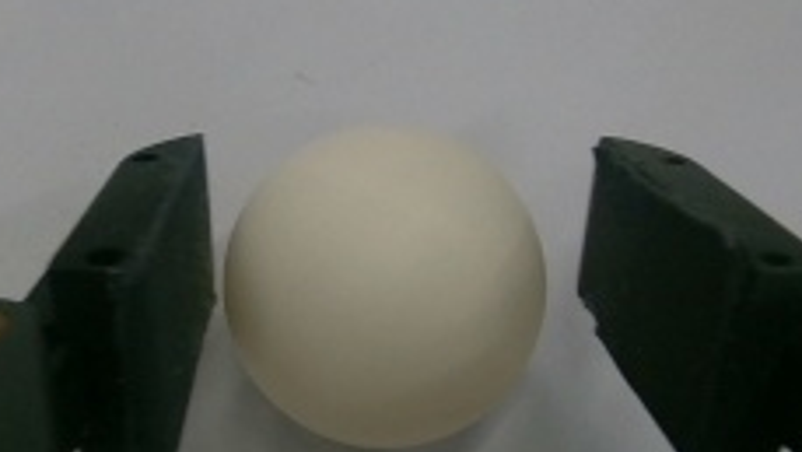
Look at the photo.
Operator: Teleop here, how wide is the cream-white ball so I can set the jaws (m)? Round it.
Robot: approximately 0.04 metres
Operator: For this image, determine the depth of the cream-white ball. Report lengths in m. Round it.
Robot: approximately 0.08 metres
